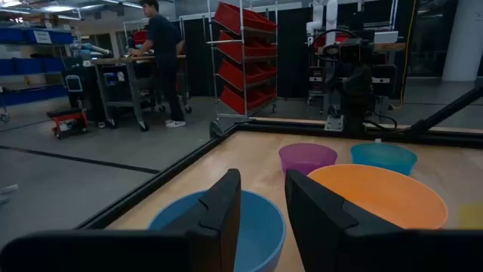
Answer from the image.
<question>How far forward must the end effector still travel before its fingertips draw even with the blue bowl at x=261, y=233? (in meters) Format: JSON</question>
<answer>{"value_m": 0.153}</answer>
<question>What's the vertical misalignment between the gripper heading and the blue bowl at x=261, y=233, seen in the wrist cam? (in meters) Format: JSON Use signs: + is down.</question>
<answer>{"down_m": 0.162}</answer>
